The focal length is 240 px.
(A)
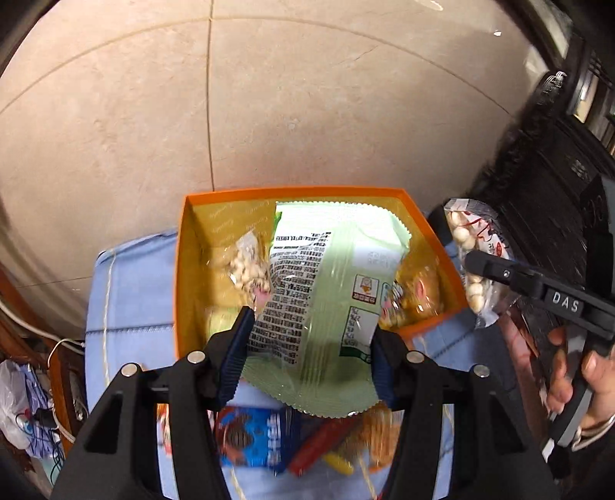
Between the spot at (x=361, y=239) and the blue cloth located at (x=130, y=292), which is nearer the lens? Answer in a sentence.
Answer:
The spot at (x=361, y=239) is closest.
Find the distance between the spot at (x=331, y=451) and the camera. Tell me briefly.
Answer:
Maybe 0.21 meters.
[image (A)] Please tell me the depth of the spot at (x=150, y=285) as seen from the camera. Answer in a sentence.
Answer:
That's 0.30 meters.
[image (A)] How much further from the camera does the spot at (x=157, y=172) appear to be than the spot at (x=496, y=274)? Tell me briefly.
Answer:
Looks like 0.12 meters.
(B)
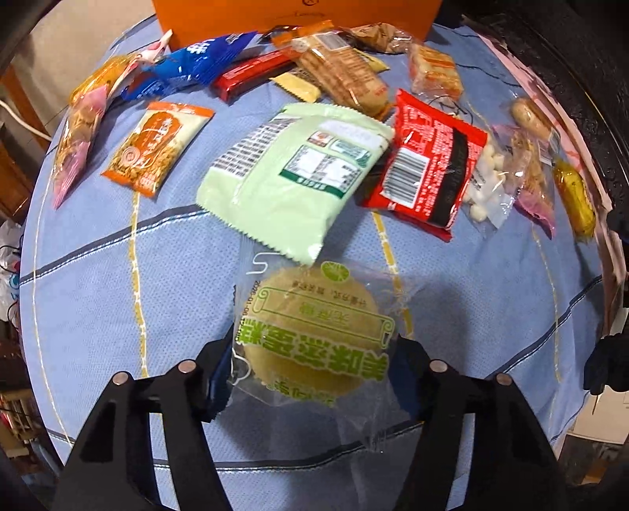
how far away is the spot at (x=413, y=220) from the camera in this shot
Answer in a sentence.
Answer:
That's 0.14 meters.
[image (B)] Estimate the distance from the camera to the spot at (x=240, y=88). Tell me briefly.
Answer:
0.15 meters, roughly.
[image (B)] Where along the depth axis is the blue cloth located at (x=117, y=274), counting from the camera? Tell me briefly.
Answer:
0.12 meters from the camera.
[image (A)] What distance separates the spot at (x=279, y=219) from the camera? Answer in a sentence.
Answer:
I'd say 0.12 meters.
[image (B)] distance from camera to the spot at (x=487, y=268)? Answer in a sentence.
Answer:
I'd say 0.14 meters.
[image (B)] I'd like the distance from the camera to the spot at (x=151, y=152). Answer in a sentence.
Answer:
The camera is 0.13 meters from the spot at (x=151, y=152).
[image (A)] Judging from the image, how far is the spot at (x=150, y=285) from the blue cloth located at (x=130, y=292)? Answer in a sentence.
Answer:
The distance is about 0.04 meters.
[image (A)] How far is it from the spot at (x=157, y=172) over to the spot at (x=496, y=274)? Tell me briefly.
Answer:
Estimated: 0.37 meters.
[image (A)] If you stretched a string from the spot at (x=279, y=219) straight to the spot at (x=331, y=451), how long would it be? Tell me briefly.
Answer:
About 0.28 meters.
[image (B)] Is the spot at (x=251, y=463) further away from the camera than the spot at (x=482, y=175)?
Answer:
no
